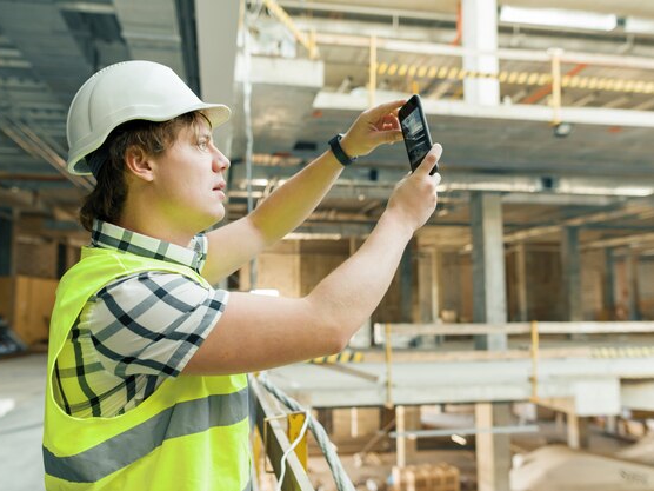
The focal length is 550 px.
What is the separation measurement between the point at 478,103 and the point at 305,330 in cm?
987

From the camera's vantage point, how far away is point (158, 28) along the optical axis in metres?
5.19

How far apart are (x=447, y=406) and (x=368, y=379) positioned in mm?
16927

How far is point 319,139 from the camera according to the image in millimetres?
11260

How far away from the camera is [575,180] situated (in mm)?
13597

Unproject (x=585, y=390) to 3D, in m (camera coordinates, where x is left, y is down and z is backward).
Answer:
(-4.36, 2.45, -9.21)

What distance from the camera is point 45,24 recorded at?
5673mm

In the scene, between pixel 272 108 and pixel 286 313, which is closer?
pixel 286 313

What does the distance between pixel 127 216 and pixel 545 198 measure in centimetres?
1559

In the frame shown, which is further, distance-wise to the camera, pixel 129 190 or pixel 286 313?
pixel 129 190

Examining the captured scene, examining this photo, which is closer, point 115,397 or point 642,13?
point 115,397

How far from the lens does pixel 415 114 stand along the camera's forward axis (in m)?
1.56

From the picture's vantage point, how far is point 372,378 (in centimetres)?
914

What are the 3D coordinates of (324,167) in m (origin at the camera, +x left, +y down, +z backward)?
(0.01, -0.28, -2.01)

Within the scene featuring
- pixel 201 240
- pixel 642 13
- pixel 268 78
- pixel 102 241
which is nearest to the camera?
pixel 102 241

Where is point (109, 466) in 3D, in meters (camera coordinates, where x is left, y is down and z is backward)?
(0.46, 0.47, -1.18)

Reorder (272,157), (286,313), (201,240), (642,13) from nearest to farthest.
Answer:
(286,313) < (201,240) < (272,157) < (642,13)

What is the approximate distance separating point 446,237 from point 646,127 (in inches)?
542

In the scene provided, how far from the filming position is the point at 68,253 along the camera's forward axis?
2412cm

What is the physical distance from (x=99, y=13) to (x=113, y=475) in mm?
6231

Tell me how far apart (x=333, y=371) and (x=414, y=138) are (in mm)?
9354

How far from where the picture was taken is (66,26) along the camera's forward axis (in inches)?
226

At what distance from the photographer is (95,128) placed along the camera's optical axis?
1.32 m
